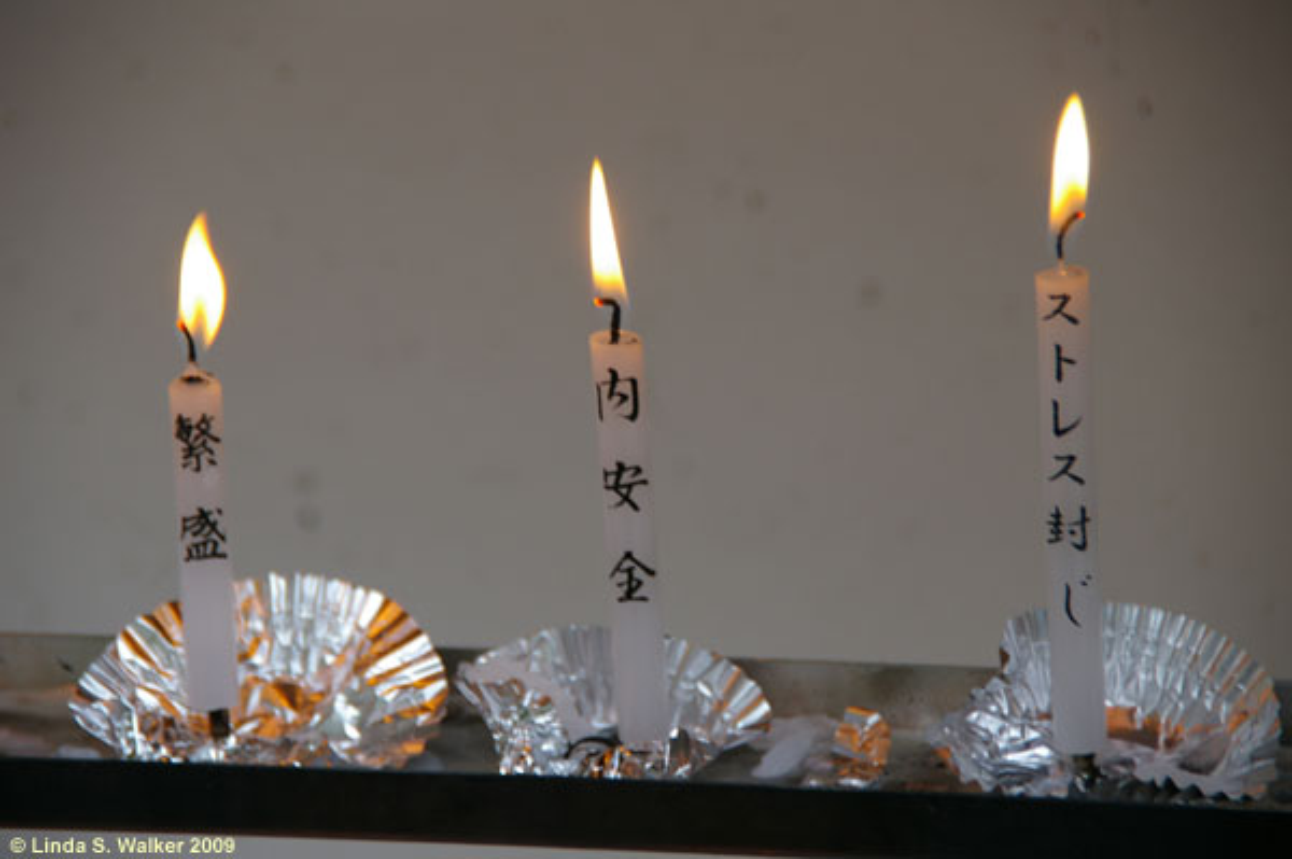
Question: I'd like the distance from the camera to the candle flame near (604, 242).
Answer: 477 millimetres.

Question: From end to end, how long is the crimped aluminum foil cup near (285, 681)?
Answer: 82 millimetres.

Question: Say how far the crimped aluminum foil cup near (285, 681) is from the candle flame near (604, 242).
Answer: 131 millimetres.

Question: To grasp the lit candle near (1069, 463), what opening width is needed?
Answer: 9 millimetres.

Question: I need to know which is larger in reality, the lit candle near (1069, 463) or the candle flame near (604, 242).
Answer: The lit candle.

Question: the lit candle near (1069, 463) vs the crimped aluminum foil cup near (285, 681), which is further away
Answer: The crimped aluminum foil cup.

